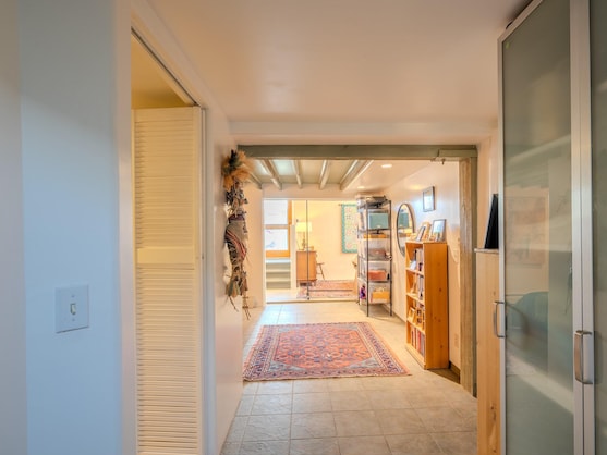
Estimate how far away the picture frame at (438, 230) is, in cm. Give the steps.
Edge pixels: (437, 219), (437, 241)
Real size ~ 24.3 cm
Size in pixels = 241 - 219 = 22 px
Focal length ~ 320 px
Distance = focal length * real size / size in pixels = 320 * 24.3 / 22 = 353.5 cm
